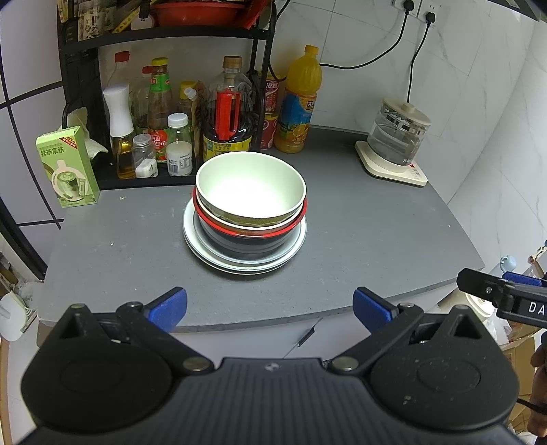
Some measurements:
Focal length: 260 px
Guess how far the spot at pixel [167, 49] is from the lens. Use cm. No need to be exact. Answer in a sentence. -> The spot at pixel [167, 49] lies at roughly 44 centimeters from the camera.
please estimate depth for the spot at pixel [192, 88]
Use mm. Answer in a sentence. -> Along the camera's viewing axis, the spot at pixel [192, 88] is 417 millimeters out.
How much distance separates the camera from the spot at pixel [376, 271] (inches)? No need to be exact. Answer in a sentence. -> The range from the camera to the spot at pixel [376, 271] is 17 inches.
